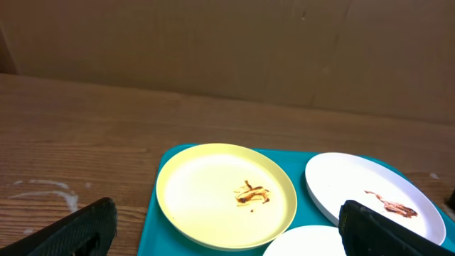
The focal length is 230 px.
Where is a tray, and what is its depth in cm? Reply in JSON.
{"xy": [163, 242], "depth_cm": 24.8}
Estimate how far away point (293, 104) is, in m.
0.65
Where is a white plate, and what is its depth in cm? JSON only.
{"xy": [343, 175], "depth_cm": 39.1}
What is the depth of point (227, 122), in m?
0.51
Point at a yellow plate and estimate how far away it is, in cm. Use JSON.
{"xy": [229, 223], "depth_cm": 27.7}
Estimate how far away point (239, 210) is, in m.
0.30
